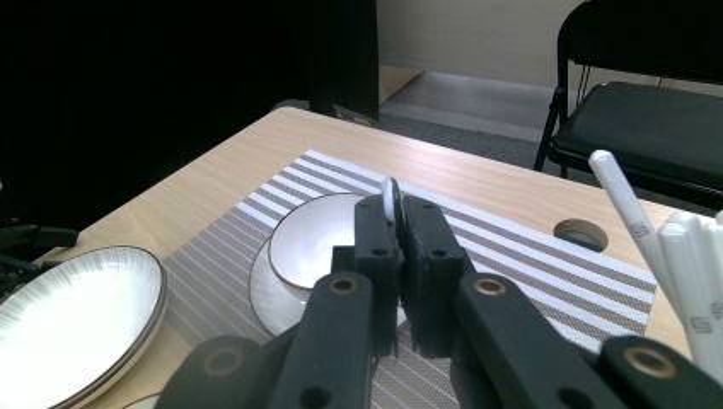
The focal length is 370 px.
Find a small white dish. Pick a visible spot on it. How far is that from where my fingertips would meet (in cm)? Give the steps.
Where the fingertips would meet: pixel (390, 224), depth ≈ 11.2 cm
Small white dish: pixel (314, 229), depth ≈ 35.9 cm
Forward = object depth - fingertip depth = 35.9 - 11.2 = 24.7 cm
Right of the fingertips ≈ -5.3 cm
Down from the fingertips ≈ 1.9 cm
Total distance = √(forward² + right² + down²) = √(24.7² + (-5.3)² + 1.9²) = 25.3 cm
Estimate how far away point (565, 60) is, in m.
0.794
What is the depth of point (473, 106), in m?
1.901
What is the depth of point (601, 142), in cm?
84.9
